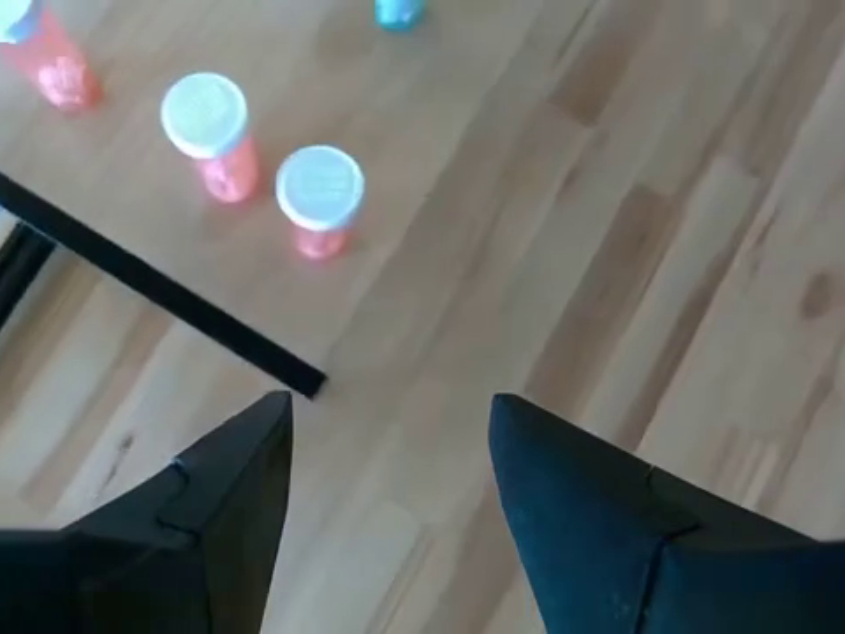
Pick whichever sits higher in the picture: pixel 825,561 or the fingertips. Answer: the fingertips
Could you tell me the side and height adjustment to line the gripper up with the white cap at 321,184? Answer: left: 2.0 centimeters, up: 3.5 centimeters
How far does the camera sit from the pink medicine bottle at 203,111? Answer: 18.1 centimeters
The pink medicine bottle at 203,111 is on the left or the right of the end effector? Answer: left
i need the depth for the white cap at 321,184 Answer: 18.0 centimeters
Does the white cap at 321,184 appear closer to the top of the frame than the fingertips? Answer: yes
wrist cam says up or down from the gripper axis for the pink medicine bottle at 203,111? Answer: up
